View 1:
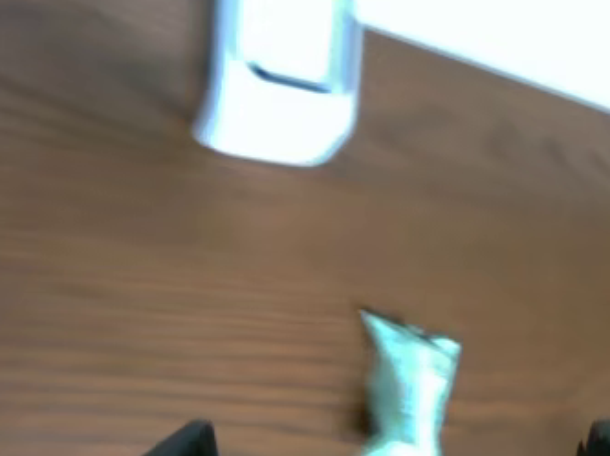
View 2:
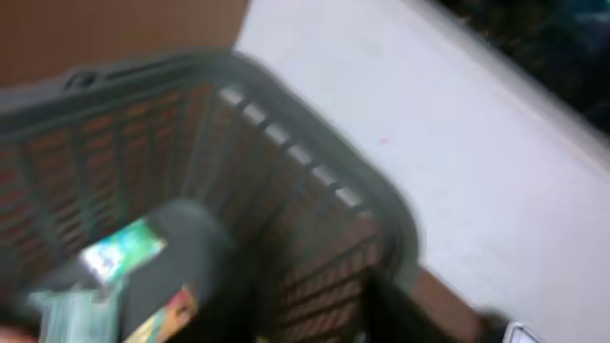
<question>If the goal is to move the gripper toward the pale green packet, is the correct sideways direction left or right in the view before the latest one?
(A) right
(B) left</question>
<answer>(A) right</answer>
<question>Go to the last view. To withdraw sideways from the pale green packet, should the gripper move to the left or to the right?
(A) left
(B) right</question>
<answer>(B) right</answer>
